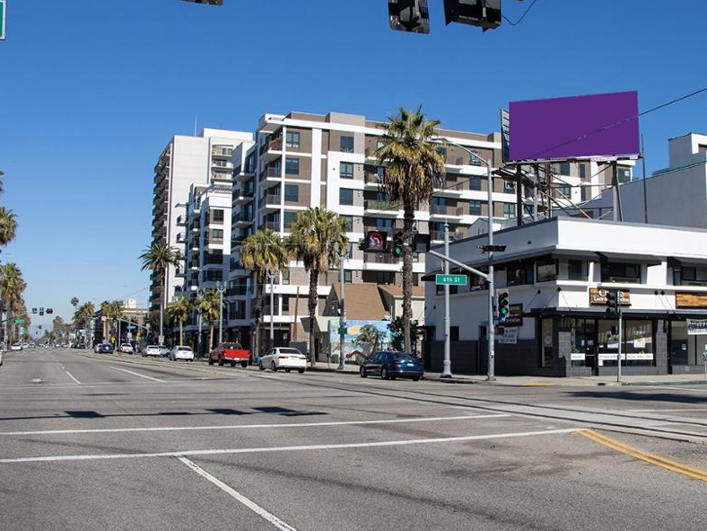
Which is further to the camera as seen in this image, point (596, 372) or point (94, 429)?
point (596, 372)

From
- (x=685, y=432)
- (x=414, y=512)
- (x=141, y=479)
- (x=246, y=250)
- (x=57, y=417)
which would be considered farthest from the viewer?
(x=246, y=250)

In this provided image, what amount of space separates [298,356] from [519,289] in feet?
52.1

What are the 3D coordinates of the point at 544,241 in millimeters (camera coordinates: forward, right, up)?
(40150, 10554, 1341)

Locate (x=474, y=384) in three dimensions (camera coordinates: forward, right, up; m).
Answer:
(34.12, 5.67, -5.56)

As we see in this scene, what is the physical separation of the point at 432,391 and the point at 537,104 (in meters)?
26.5

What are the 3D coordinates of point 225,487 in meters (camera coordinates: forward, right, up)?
(9.23, -1.60, -2.77)

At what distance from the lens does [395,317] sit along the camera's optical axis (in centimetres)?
6355

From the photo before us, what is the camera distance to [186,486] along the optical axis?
30.5 ft

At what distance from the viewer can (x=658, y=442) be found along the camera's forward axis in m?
12.8

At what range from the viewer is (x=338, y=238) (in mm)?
58701

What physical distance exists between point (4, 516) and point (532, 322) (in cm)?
3522

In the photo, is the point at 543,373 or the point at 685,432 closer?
the point at 685,432

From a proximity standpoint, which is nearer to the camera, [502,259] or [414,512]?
[414,512]

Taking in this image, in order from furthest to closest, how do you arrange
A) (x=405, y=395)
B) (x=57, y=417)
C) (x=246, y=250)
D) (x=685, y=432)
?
1. (x=246, y=250)
2. (x=405, y=395)
3. (x=57, y=417)
4. (x=685, y=432)

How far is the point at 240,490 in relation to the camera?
9.07m

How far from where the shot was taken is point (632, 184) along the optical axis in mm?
59121

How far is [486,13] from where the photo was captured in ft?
36.7

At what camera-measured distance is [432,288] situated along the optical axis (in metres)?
51.6

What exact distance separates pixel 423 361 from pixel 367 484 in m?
42.7

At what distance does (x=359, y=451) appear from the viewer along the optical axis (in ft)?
39.5

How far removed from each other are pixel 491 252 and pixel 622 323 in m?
9.56

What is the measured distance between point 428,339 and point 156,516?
43792mm
